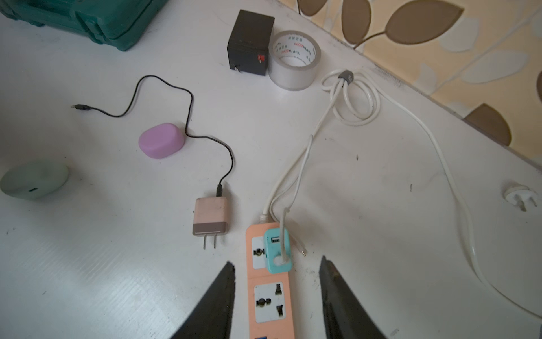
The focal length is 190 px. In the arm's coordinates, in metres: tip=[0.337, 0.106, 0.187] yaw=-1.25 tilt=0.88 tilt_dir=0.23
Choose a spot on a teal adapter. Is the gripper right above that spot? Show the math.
Teal adapter: pixel (278, 249)
Going straight down, the gripper lands at: (262, 262)
Error right in the image ≈ 0.018 m
Error up in the image ≈ 0.014 m
Image right, in the arm's axes = (cos(yaw), sin(yaw)) = (cos(-1.25), sin(-1.25)) = (0.315, -0.949)
Image up, in the arm's axes = (-sin(yaw), cos(yaw)) = (0.949, 0.315)
Move = error right × image right + error up × image up = 0.018 × (0.315, -0.949) + 0.014 × (0.949, 0.315) = (0.019, -0.013) m
New position = tip + move = (0.337, 0.106) + (0.019, -0.013) = (0.356, 0.093) m
Distance to move = √(0.019² + (-0.013)²) = 0.023 m
Lined up (within 0.02 m)? 0.023 ≥ 0.02, so no
